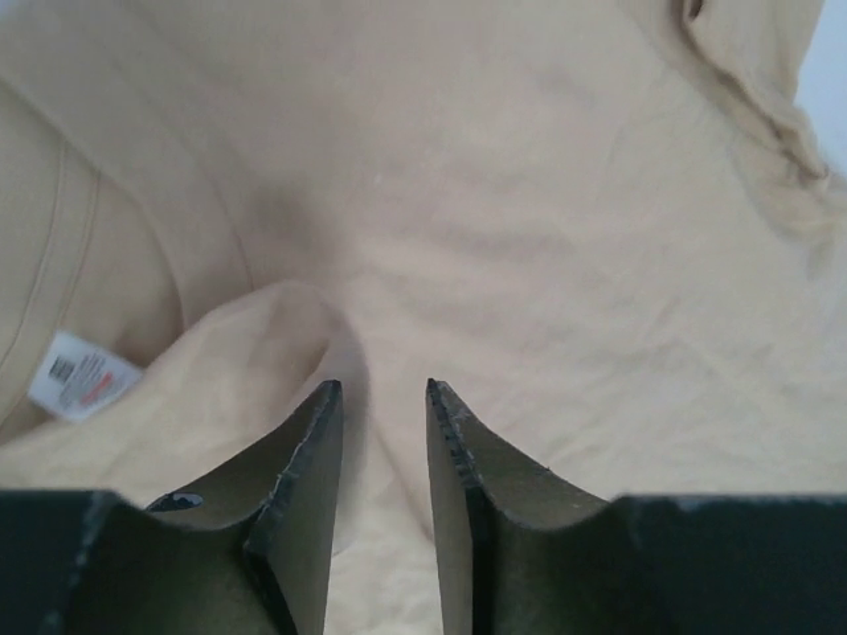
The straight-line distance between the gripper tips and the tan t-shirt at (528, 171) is 4.9 in.
